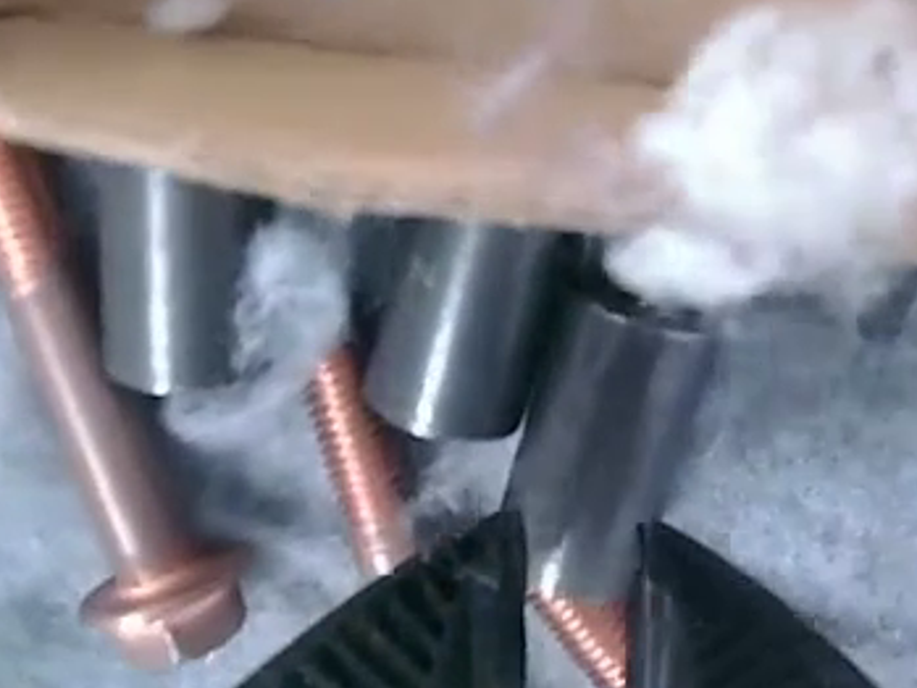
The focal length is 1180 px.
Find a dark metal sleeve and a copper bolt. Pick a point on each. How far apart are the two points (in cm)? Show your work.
Dark metal sleeve: at (613, 416), depth ~ 13.3 cm
Copper bolt: at (169, 607), depth ~ 14.6 cm
Difference across the image ~ 6.0 cm
Depth difference = 14.6 - 13.3 = 1.3 cm
Distance = sqrt(difference across the image**2 + depth difference**2) = sqrt(6.0**2 + 1.3**2) = 6.1 cm
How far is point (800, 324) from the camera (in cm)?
13.6
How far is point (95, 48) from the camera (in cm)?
12.0
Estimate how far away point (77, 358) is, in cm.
14.1
